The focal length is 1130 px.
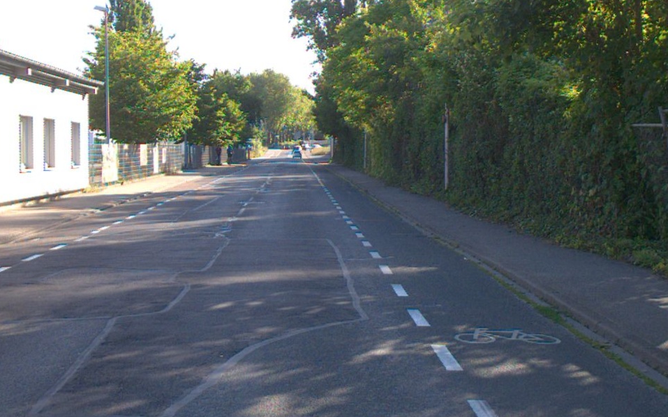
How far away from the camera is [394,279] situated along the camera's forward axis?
13821 mm

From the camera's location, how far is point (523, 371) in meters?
8.30

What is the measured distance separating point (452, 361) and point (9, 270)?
8304 mm

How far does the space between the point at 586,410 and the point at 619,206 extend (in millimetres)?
9923

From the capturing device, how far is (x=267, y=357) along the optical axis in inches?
342

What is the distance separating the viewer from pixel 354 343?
9390 millimetres

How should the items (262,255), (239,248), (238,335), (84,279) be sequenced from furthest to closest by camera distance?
(239,248), (262,255), (84,279), (238,335)

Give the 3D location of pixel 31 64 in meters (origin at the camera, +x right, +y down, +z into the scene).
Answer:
(-7.86, -3.57, 29.04)

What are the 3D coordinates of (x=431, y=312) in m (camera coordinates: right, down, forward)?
(0.96, 0.97, 11.16)

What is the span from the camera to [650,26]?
60.5 feet

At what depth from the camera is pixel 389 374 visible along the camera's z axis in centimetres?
811

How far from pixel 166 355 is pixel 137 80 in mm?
47754

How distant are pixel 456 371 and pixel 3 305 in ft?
17.8

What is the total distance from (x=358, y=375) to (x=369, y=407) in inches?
35.1

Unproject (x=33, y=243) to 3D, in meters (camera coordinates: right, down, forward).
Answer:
(-5.51, 0.62, 20.69)

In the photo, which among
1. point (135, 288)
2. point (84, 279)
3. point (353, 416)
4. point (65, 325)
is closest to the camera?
point (353, 416)

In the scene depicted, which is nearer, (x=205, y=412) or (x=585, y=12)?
(x=205, y=412)

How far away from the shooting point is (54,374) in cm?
806

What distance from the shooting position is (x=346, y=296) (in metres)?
12.2

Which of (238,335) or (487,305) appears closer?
(238,335)

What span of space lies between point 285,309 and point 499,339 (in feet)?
7.59

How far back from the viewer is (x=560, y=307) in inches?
457

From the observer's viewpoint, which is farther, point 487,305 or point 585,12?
point 585,12
